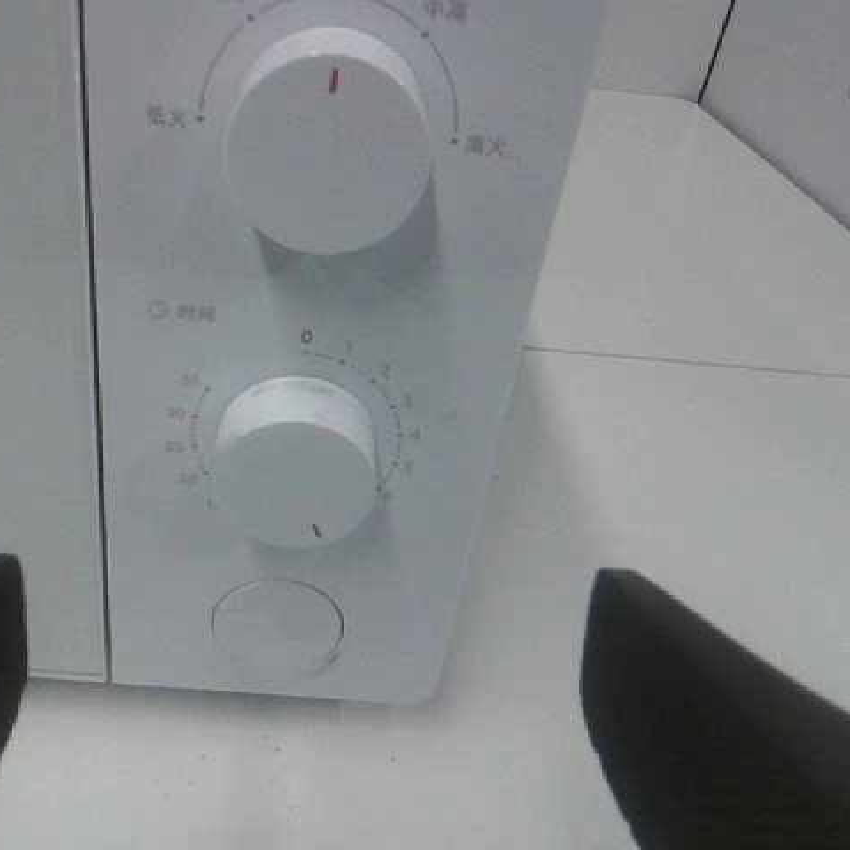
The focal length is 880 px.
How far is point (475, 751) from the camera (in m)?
0.26
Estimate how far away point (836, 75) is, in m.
0.71
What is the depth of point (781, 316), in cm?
53.6
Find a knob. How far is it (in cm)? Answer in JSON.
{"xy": [328, 149], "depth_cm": 15.4}
